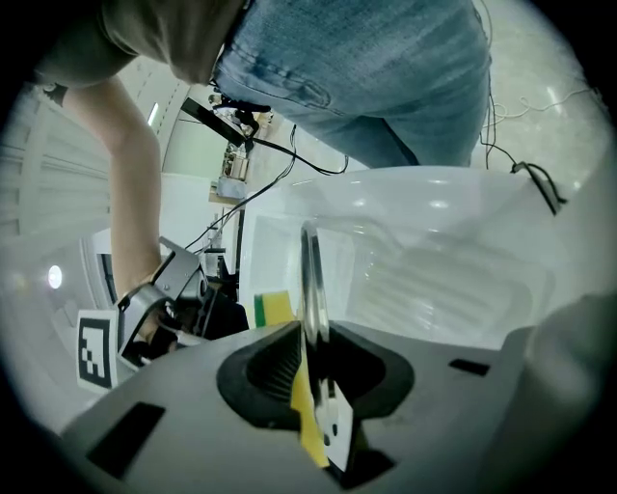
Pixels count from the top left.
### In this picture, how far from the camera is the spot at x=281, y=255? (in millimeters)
Its depth is about 534 mm.

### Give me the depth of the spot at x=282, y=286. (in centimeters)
Depth: 56.7 cm.

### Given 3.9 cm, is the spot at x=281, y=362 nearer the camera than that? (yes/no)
No.

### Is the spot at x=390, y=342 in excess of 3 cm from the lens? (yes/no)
Yes.

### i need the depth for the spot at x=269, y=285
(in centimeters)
It's roughly 53.8 cm from the lens.

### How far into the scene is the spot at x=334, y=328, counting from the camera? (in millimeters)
Estimated at 87 mm.

